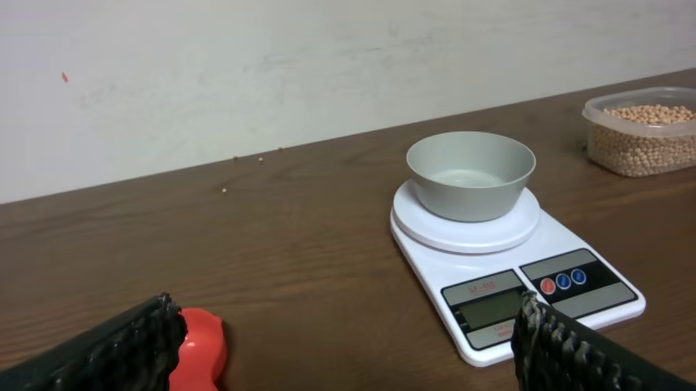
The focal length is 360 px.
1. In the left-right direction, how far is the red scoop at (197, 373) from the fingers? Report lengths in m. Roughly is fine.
It's 0.11m left.
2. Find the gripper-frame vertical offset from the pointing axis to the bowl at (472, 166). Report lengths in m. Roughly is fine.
In gripper coordinates, the vertical correction needed to align with the bowl at (472, 166) is 0.07m down.
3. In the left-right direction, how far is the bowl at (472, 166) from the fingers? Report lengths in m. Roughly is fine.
It's 0.14m right.
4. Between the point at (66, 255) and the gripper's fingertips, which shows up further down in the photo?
The gripper's fingertips are further down in the photo.
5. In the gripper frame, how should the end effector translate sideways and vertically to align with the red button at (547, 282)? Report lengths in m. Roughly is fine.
To line the gripper up with the red button at (547, 282) in its own frame, it should move 0.16m right and 0.12m down.
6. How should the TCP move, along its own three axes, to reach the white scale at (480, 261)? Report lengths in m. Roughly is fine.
It's 0.11m right, 0.11m down and 0.18m forward in the gripper's frame.
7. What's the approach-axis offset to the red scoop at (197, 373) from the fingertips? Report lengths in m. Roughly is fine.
It's 0.09m.
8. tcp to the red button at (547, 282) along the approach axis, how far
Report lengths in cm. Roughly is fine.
Still 15cm.
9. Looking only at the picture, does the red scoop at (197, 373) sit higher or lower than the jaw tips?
In the picture, the red scoop at (197, 373) appears lower than the jaw tips.
